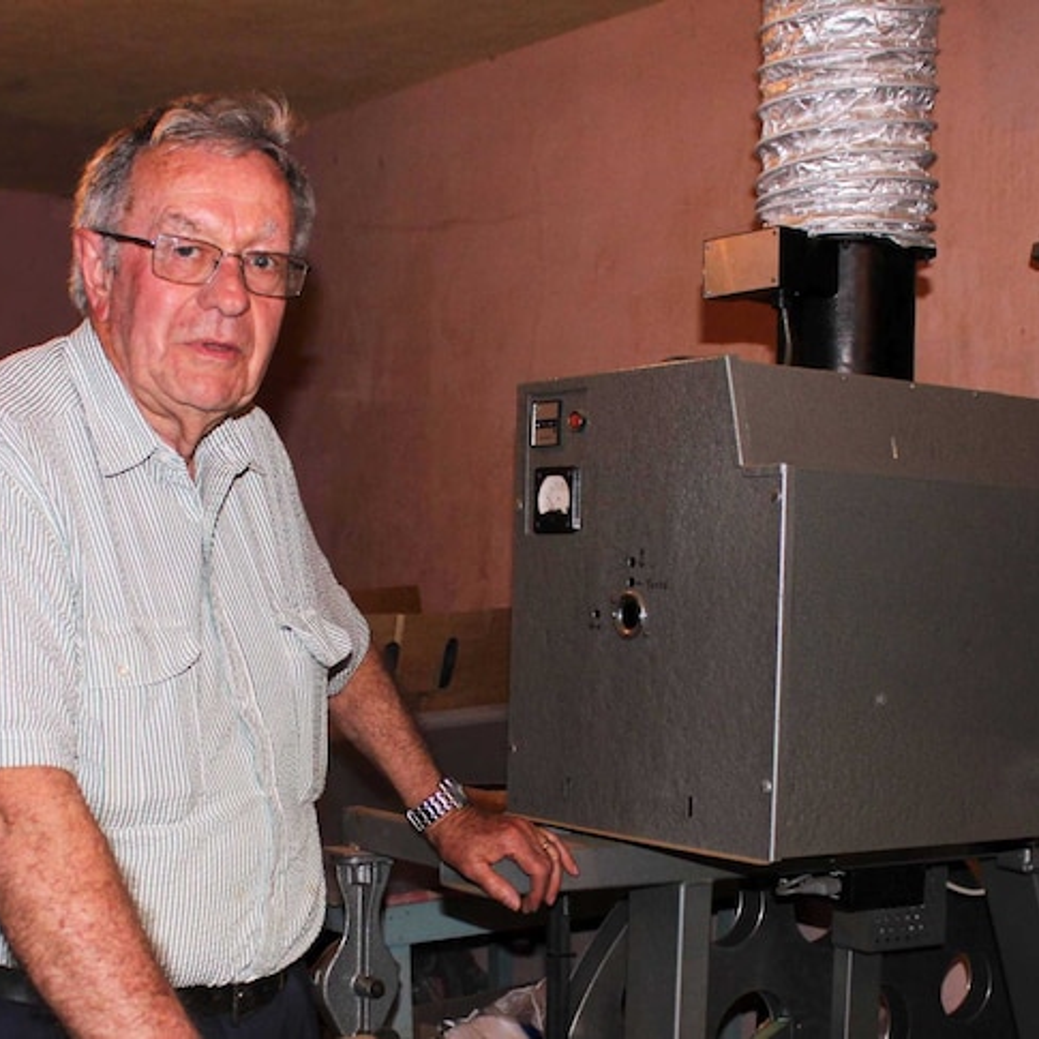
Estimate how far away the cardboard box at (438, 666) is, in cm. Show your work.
Edge pixels: (373, 642), (510, 642)
True span ≈ 27.1 cm
Apparent span = 510 − 373 = 137 px
Focal length ≈ 1680 px
Depth = focal length × true span / apparent span = 1680 × 27.1 / 137 = 332.3 cm
